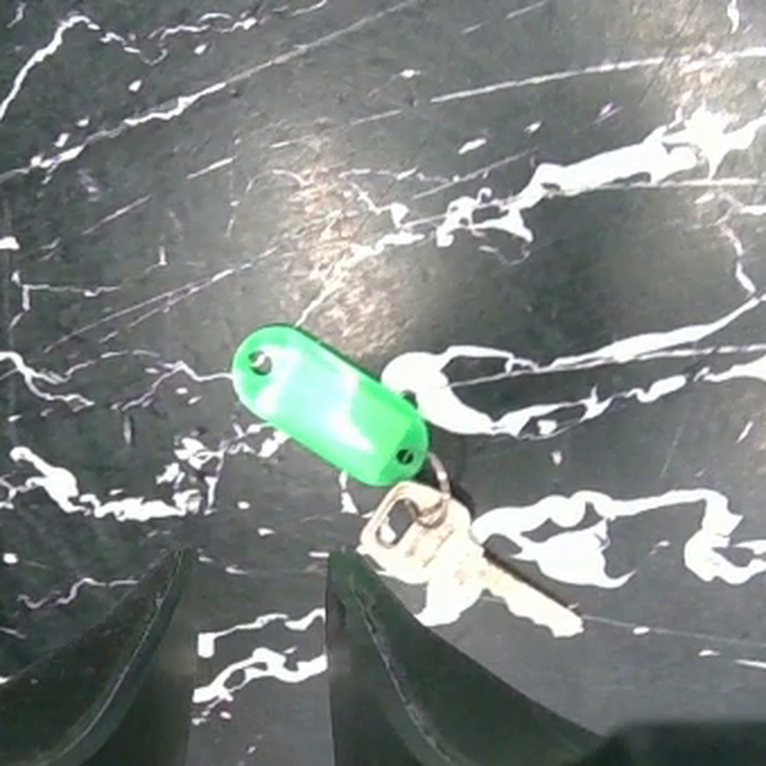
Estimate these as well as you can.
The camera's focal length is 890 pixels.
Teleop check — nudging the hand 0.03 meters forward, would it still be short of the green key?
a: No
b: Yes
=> b
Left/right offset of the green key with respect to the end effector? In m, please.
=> Right 0.007 meters
